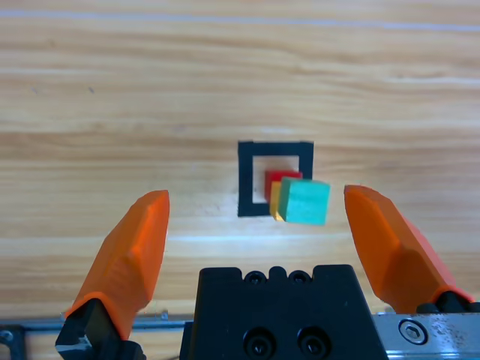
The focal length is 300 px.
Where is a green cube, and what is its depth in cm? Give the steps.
Position in the image: (304, 198)
Endpoints: (280, 198), (327, 204)
Apparent size = sqrt((327 - 280)^2 + (204 - 198)^2) = 47 px
Actual size: about 5.2 cm
Distance from the camera = focal length * actual size / apparent size = 300 * 5.2 / 47 = 33.2 cm
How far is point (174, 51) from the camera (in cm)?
37.3
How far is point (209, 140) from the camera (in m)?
0.389
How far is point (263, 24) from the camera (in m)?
0.375
